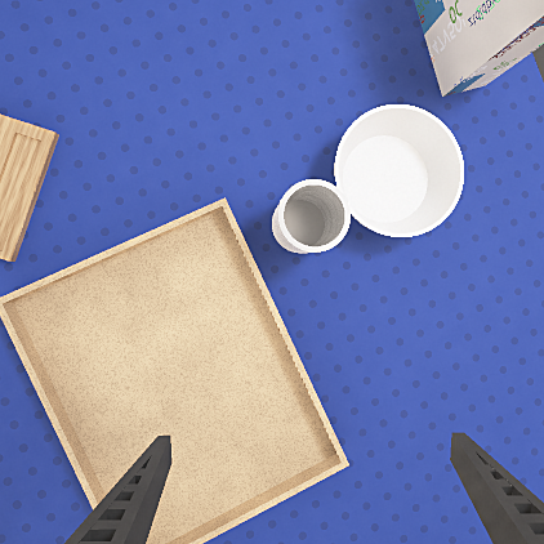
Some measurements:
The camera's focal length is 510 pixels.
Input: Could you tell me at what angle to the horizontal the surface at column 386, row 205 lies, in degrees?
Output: 0 deg
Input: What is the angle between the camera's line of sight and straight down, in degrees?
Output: 5 deg
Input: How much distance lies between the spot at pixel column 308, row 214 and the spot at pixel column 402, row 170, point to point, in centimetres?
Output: 9 centimetres
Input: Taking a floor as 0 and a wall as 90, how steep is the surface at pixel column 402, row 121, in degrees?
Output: 72 deg
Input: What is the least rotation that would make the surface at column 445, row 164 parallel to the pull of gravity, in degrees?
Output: 17 deg
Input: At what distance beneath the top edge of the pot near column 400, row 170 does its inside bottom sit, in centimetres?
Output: 4 centimetres
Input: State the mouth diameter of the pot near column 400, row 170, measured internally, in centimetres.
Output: 10 centimetres
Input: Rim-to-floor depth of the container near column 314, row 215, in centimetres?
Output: 7 centimetres
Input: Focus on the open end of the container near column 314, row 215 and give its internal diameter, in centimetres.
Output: 4 centimetres
